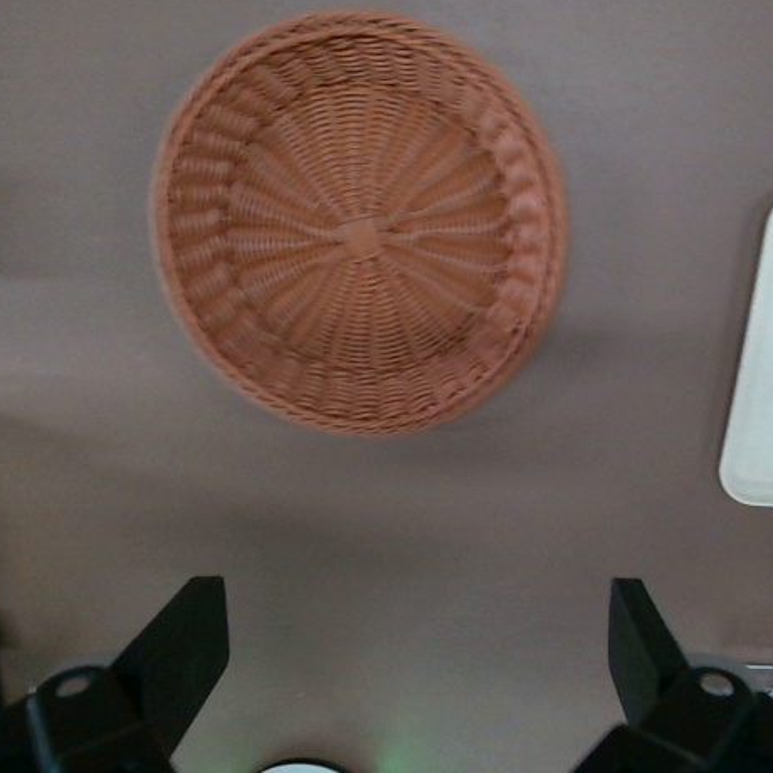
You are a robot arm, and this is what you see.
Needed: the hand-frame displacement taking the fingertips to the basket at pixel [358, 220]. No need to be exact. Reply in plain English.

3 in left, 5 in up and 14 in forward to get there.

